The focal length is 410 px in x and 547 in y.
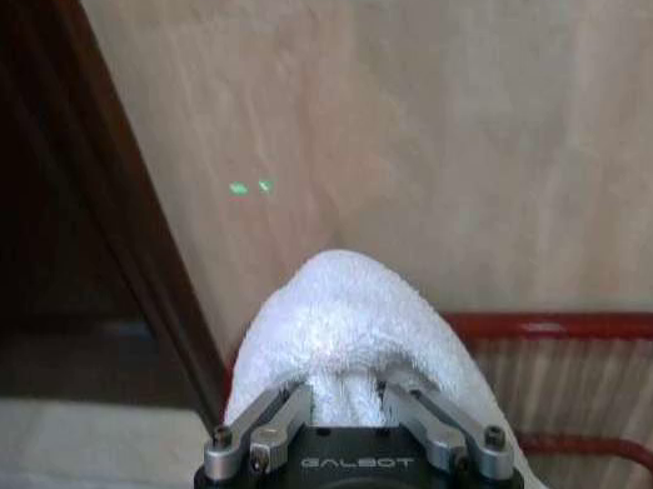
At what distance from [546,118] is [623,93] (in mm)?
43

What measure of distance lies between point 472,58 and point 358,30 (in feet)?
0.238

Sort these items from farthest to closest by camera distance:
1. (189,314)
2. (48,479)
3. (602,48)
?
(48,479)
(189,314)
(602,48)

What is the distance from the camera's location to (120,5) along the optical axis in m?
0.276

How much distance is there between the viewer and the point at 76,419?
32.63 inches

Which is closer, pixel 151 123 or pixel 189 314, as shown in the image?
pixel 151 123

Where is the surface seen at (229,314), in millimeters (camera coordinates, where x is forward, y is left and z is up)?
(423, 101, -54)

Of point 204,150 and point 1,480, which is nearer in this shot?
point 204,150

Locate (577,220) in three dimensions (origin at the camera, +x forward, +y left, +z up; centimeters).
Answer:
(29.9, -18.5, 1.3)

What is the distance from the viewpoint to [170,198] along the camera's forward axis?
35.6cm

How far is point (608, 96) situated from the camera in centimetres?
25.3

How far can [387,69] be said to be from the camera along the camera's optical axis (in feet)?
0.877

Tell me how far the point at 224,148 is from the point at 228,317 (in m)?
0.156

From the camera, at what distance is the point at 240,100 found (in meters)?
0.296

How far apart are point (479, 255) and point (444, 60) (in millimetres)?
128

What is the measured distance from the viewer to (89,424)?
821 millimetres

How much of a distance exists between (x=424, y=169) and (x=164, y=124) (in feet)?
0.666

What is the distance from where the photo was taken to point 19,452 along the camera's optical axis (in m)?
0.814

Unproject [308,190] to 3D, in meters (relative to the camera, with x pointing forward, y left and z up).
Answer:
(0.327, 0.014, 0.033)

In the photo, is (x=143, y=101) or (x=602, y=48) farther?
(x=143, y=101)

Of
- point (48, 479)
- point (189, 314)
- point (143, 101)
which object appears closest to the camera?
point (143, 101)

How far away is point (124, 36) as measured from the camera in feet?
0.944

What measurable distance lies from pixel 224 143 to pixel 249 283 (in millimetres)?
117
